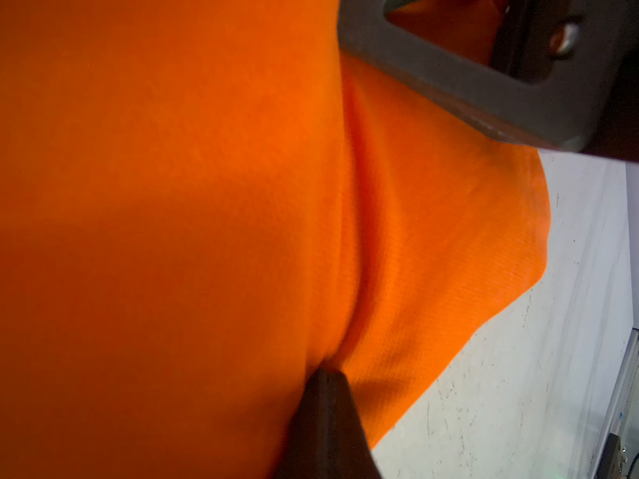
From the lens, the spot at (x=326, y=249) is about 7.9 centimeters away.
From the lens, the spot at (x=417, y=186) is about 8.9 centimeters away.
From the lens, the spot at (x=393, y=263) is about 8.7 centimeters away.
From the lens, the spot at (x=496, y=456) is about 18.9 centimeters away.
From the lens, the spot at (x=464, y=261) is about 9.3 centimeters away.
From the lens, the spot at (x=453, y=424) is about 15.7 centimeters away.
